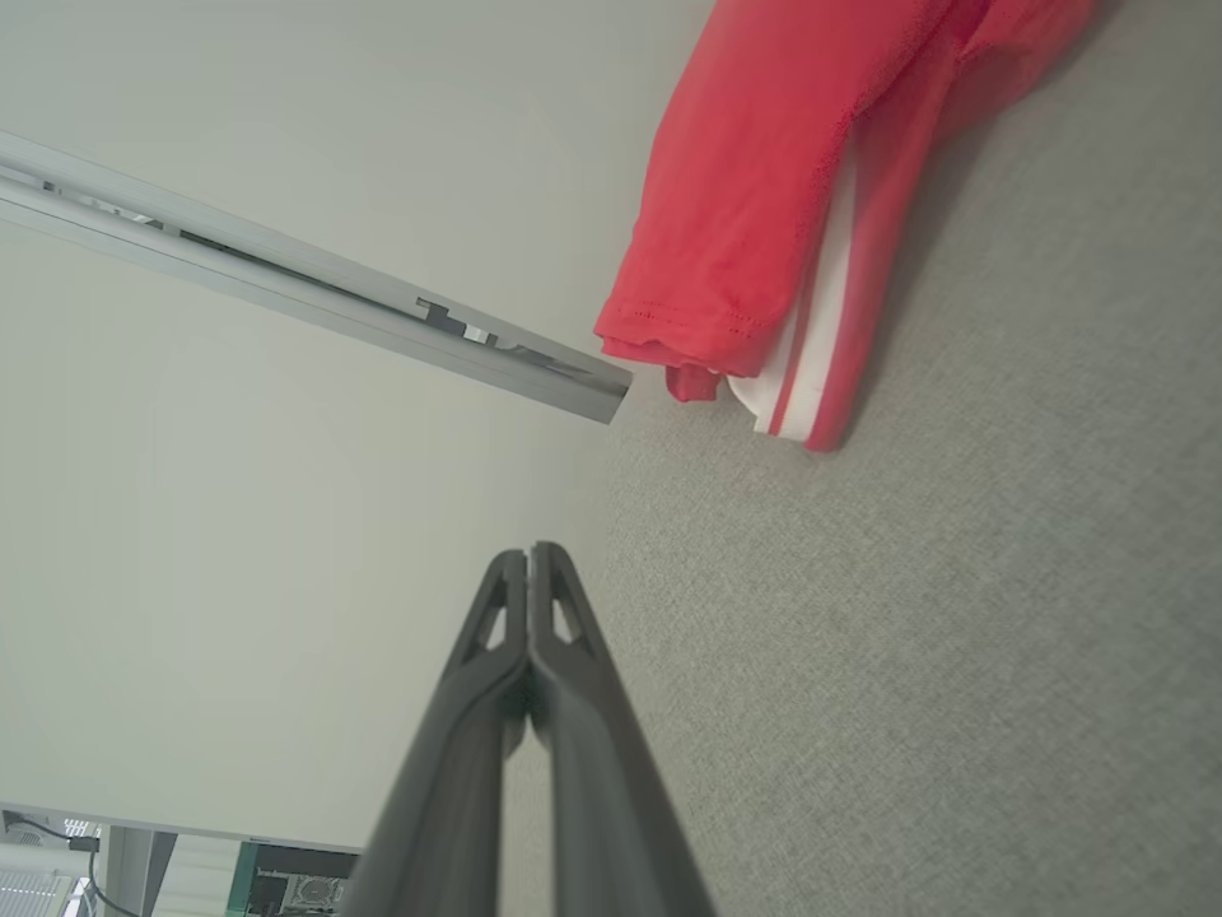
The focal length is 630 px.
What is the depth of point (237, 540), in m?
0.737
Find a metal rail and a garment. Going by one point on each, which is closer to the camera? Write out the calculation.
Metal rail: pixel (157, 241), depth ≈ 59.5 cm
Garment: pixel (791, 192), depth ≈ 20.5 cm
Depths: 20.5 < 59.5
Closer: garment
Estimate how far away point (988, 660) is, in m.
0.143
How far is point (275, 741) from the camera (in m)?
0.873
